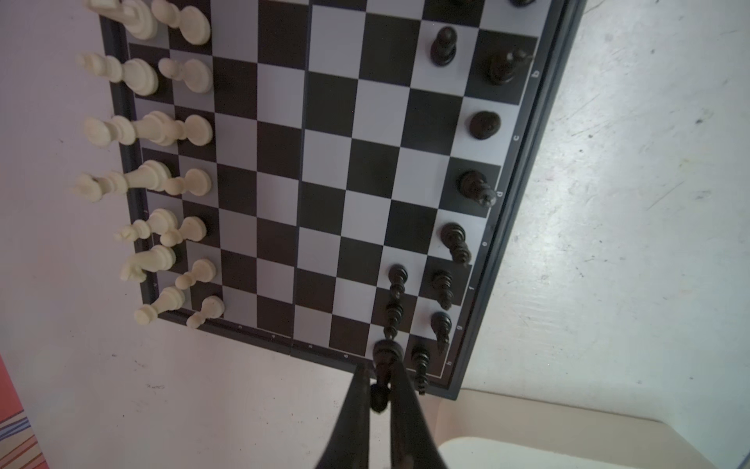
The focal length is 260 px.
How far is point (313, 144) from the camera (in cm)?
15.0
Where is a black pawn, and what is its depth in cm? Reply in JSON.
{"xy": [443, 44], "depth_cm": 11.6}
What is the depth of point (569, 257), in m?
0.17
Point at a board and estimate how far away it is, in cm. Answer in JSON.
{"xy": [337, 157], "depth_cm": 15.0}
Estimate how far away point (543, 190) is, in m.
0.16
